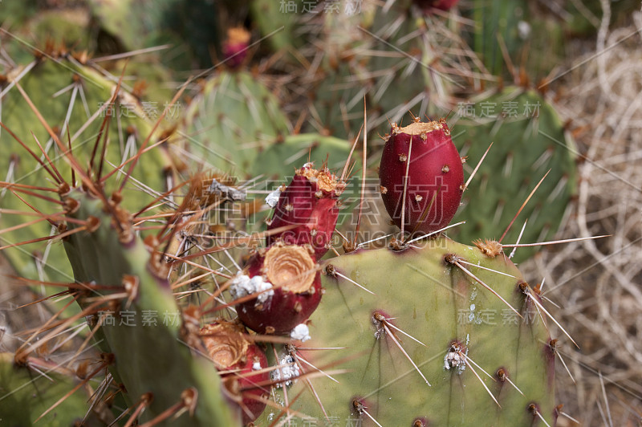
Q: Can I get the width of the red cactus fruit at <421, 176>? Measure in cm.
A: 4.3 cm
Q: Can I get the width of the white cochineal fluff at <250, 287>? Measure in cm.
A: 1.2 cm
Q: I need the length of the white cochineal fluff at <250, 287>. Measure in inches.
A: 0.8 in
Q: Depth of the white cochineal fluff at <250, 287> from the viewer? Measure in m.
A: 0.359 m
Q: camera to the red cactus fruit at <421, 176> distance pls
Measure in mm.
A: 411 mm
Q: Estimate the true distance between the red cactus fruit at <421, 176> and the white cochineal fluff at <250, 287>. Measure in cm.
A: 11.0 cm
